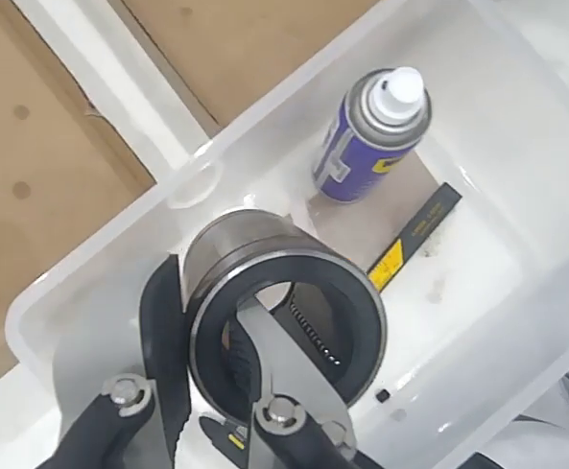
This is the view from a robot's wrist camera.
From where this photo was taken, how far away is point [330, 32]?
=> Estimated at 0.356 metres.
How far back from the lens is point [555, 220]?
=> It's 0.322 metres away.
Depth reading at point [479, 74]?
=> The camera is 0.287 metres from point [479, 74].
Which is farther out, point [405, 209] or point [305, 104]?
=> Point [405, 209].
Depth order question: does point [352, 169] come after point [213, 377] going away from the camera?
=> yes
How far off is point [555, 220] from point [405, 209]?
=> About 0.090 metres, straight-line.
